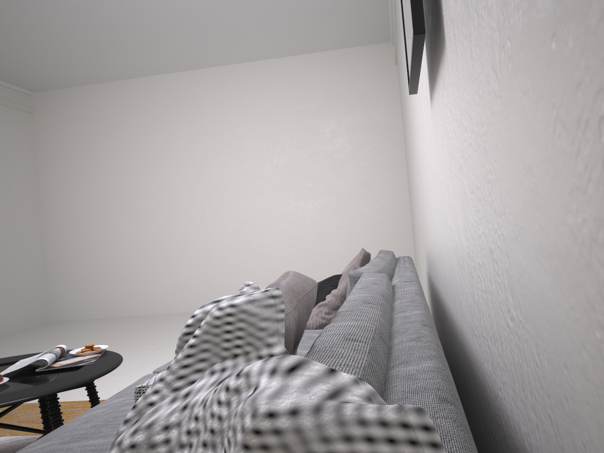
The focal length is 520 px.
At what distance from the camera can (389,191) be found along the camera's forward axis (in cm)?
660

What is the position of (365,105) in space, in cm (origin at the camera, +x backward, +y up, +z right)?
(-663, 155, 54)

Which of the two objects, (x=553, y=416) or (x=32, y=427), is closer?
(x=553, y=416)

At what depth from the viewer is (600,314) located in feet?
1.25

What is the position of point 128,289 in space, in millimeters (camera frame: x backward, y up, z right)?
(-7119, -848, -2643)

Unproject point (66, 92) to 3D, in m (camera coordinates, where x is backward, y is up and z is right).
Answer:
(-7.24, 1.86, -3.55)

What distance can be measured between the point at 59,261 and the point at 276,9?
461cm

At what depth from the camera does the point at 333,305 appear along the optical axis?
8.16ft

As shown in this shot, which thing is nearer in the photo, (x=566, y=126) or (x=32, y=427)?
(x=566, y=126)

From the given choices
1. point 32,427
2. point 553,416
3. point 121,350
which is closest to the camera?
point 553,416

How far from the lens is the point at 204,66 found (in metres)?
6.88

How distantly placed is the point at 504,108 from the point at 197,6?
5.11 m

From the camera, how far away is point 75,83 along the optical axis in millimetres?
7080

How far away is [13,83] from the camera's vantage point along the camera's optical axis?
6858mm

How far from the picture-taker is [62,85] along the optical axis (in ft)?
23.4

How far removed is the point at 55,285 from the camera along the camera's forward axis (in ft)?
23.9

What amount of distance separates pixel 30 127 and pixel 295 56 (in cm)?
381

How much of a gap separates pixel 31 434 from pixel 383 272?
2.05 m

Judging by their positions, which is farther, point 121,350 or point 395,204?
point 395,204

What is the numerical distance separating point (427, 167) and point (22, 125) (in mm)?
6716

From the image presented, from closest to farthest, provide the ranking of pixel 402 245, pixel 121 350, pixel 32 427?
pixel 32 427 → pixel 121 350 → pixel 402 245

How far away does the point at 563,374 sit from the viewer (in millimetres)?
488

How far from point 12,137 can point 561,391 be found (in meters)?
7.82
